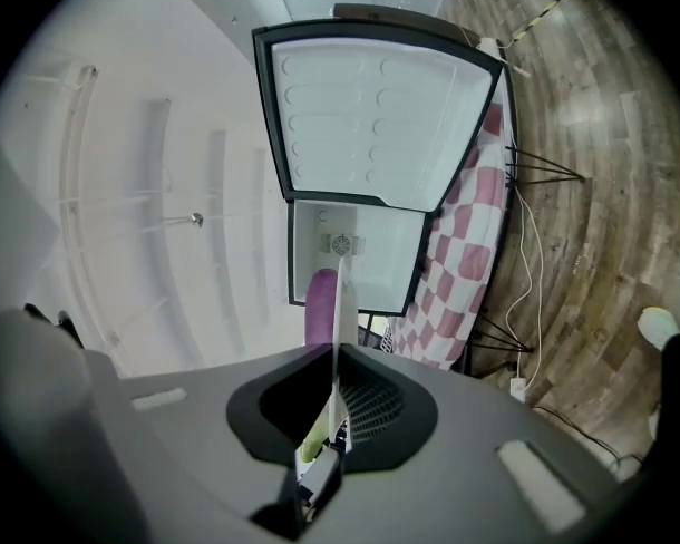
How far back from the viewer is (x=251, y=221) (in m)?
3.59

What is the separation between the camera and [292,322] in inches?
158.65

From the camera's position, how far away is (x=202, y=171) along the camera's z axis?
2.19 m

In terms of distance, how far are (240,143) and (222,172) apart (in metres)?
0.76

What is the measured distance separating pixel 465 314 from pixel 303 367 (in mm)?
485

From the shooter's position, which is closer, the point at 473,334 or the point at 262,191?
the point at 473,334

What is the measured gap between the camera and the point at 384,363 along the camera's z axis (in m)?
0.08

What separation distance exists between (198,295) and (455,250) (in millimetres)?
3812

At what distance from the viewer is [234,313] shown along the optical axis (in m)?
3.69

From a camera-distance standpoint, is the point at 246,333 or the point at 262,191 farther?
the point at 246,333

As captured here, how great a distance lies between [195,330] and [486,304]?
4261 mm

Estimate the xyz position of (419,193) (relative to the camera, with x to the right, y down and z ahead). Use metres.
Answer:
(0.213, -0.209, 0.400)

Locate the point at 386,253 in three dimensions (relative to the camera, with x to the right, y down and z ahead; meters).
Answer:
(0.221, -0.088, 0.786)

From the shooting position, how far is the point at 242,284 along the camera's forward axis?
3569mm

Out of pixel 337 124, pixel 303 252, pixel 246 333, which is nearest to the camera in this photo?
pixel 337 124

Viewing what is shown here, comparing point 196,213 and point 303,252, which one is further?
point 196,213

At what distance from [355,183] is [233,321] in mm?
4443

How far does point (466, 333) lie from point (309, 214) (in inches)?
27.41

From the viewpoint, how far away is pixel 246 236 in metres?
3.41

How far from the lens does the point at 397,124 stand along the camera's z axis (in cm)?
27.4

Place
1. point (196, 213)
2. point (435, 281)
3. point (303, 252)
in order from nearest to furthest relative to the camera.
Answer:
point (435, 281) → point (303, 252) → point (196, 213)

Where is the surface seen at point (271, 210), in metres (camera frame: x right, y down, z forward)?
(-1.599, -1.435, 3.622)

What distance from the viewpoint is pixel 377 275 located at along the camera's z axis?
32.86 inches
